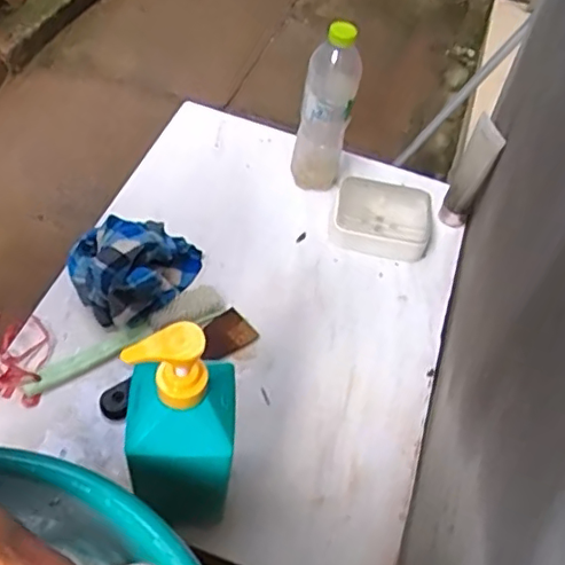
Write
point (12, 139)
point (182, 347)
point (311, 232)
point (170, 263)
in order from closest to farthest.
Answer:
1. point (182, 347)
2. point (170, 263)
3. point (311, 232)
4. point (12, 139)

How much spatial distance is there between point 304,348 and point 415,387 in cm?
13.3

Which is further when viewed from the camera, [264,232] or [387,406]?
[264,232]

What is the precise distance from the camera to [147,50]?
1734mm

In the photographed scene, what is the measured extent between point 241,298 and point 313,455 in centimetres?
21.2

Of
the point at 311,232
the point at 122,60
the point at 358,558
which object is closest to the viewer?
the point at 358,558

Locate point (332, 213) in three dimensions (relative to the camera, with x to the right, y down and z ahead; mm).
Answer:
(67, -90, 843)

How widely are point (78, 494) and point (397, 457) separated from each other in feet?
1.207

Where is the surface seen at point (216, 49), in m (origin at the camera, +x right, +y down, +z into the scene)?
(-0.191, -0.668, 1.845)

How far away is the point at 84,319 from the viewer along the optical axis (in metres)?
0.718

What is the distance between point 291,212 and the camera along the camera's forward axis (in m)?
0.866

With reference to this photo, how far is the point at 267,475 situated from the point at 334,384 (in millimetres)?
128

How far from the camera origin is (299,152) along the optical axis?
85.2 centimetres

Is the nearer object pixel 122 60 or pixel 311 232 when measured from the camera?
pixel 311 232

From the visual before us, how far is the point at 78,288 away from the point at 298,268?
267 mm

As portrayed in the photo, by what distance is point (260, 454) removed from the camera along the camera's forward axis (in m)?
0.649

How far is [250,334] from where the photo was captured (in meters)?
0.730

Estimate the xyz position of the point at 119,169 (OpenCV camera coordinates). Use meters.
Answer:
(-0.365, -0.254, 1.437)

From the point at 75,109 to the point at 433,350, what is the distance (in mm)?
1193

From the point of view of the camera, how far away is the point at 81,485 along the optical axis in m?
0.391

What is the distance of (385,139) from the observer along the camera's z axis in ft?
5.886

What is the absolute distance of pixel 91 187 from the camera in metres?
1.395
